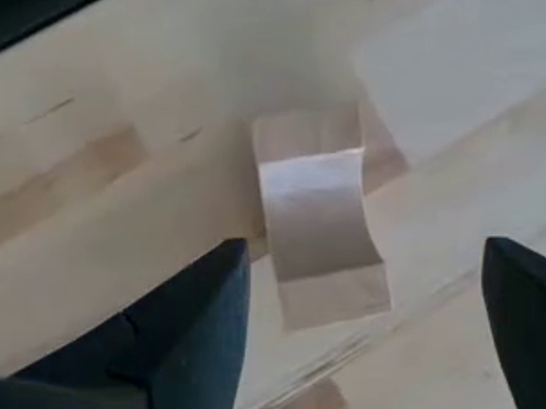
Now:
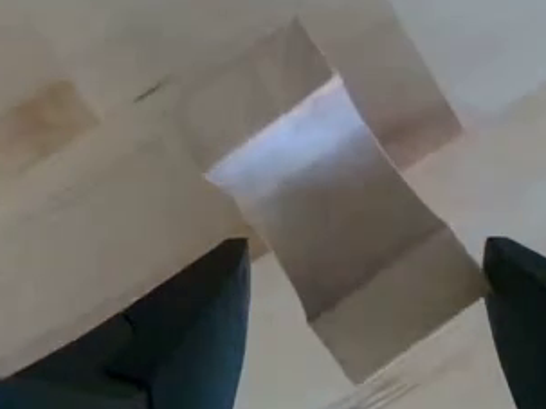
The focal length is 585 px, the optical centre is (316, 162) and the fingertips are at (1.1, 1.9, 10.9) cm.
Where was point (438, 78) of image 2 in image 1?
[393, 132]
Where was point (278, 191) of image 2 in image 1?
[288, 206]
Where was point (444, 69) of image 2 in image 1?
[397, 125]
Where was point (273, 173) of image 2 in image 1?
[291, 192]
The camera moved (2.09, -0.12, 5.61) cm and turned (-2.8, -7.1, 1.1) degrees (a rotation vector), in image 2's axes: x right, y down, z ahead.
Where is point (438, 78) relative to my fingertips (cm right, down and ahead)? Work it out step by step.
In image 1: (393, 132)
Lens distortion: small
Without the rotation = (393, 132) rotated by (2.8, 7.1, -1.1) degrees = (468, 100)
Shift in x = 468 − 438 = 30 px
Pixels from centre = 468 − 316 = 152 px
Depth = (focal length × move right − pixels from centre × move ahead) ÷ shift = (585 × 2.09 − 152 × 5.61) ÷ 30 = (1222.65 − 852.72) ÷ 30 = 369.93 ÷ 30 = 12.3 cm
Right of the camera = (x − centre x) × depth ÷ focal length = (438 − 316) × 12.3 ÷ 585 = 2.6 cm
Down from the camera = (y − centre y) × depth ÷ focal length = (78 − 162) × 12.3 ÷ 585 = -1.8 cm
From the fingertips = (right, down, depth) − fingertips = (2.6, -1.8, 12.3) − (1.1, 1.9, 10.9) = (1.5, -3.7, 1.4) cm
If I closed now, would that point be between the fingertips? no
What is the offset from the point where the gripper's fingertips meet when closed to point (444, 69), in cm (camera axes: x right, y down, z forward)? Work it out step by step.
In image 1: (397, 125)
Lens distortion: small
Without the rotation = (397, 125) rotated by (2.8, 7.1, -1.1) degrees = (472, 93)
Shift in x = 472 − 444 = 28 px
Pixels from centre = 472 − 316 = 156 px
Depth = (focal length × move right − pixels from centre × move ahead) ÷ shift = (585 × 2.09 − 156 × 5.61) ÷ 28 = (1222.65 − 875.16) ÷ 28 = 347.49 ÷ 28 = 12.4 cm
Right of the camera = (x − centre x) × depth ÷ focal length = (444 − 316) × 12.4 ÷ 585 = 2.7 cm
Down from the camera = (y − centre y) × depth ÷ focal length = (69 − 162) × 12.4 ÷ 585 = -2.0 cm
From the fingertips = (right, down, depth) − fingertips = (2.7, -2.0, 12.4) − (1.1, 1.9, 10.9) = (1.6, -3.9, 1.5) cm
If I closed now, would that point be between the fingertips? no
